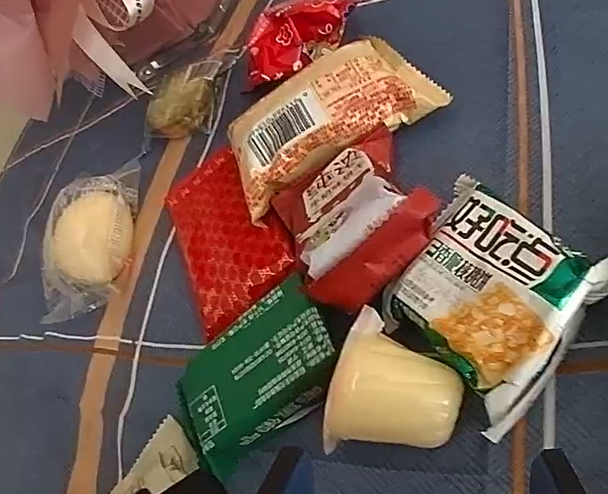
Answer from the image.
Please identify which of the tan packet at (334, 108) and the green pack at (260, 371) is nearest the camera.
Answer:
green pack
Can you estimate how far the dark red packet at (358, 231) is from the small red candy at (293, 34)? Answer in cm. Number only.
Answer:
15.3
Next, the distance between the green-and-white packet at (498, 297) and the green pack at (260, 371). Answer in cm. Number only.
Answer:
8.6
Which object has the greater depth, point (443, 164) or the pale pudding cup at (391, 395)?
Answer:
point (443, 164)
